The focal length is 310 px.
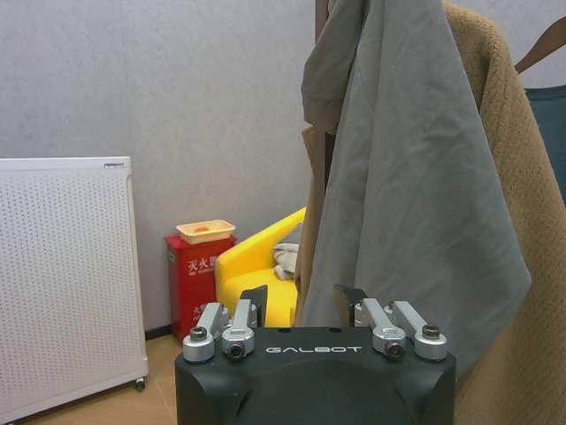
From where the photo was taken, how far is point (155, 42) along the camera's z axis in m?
1.398

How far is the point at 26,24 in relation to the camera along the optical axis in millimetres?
1161

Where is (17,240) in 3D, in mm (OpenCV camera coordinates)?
(-876, 91, 1043)

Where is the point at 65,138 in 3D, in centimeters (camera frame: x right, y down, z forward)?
(-87.7, -31.5, 128.4)

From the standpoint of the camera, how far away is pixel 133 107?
4.596ft

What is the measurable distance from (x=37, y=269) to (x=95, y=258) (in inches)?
7.10

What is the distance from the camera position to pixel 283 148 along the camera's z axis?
1836 millimetres

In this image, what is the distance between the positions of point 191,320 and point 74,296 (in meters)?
0.576

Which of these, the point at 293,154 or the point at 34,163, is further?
the point at 293,154

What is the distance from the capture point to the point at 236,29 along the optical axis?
5.159ft

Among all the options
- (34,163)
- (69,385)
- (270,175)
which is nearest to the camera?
(34,163)

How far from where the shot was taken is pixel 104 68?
131.6 centimetres

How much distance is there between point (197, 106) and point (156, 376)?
1.297 meters

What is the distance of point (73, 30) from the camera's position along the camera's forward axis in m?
1.238

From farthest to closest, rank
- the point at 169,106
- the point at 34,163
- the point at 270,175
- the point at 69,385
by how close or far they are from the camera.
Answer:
the point at 270,175 → the point at 169,106 → the point at 69,385 → the point at 34,163

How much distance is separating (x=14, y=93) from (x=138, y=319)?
39.63 inches

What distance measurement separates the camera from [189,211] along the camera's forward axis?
1.617 meters

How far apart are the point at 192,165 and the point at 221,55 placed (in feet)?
1.885

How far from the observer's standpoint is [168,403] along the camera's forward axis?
1.263 meters

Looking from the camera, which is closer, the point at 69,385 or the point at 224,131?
the point at 69,385

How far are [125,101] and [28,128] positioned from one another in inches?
15.14

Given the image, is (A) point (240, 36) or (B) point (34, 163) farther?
(A) point (240, 36)

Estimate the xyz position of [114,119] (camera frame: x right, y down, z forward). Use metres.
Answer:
(-0.711, -0.417, 1.369)
